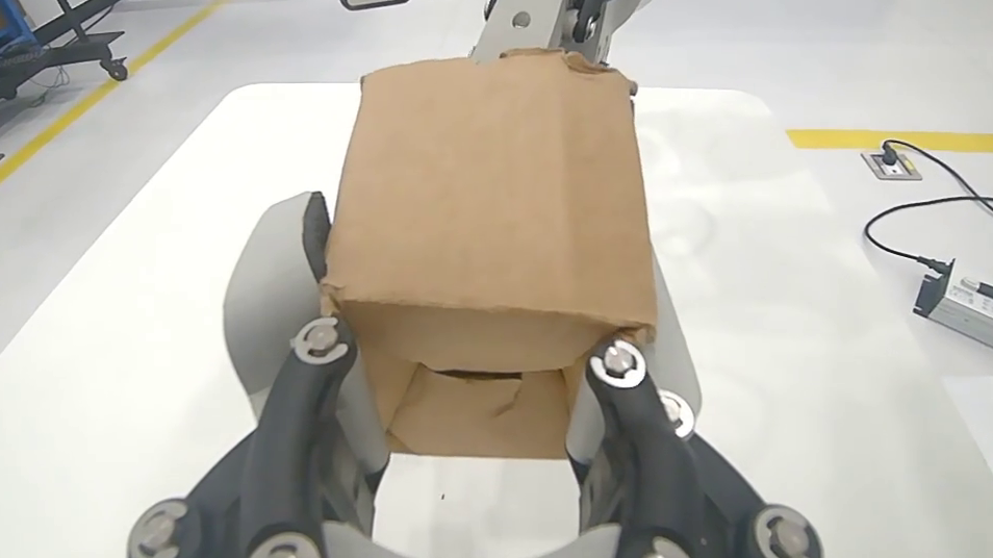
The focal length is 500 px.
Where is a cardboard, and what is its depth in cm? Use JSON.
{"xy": [491, 246], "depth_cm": 10.1}
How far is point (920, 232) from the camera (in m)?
1.163
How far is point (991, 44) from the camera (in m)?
1.772
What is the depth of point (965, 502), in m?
0.230
